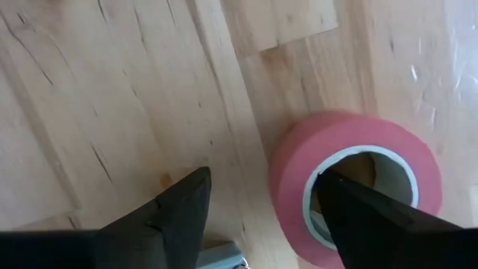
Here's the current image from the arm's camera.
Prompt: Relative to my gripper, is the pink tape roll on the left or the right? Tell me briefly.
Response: right

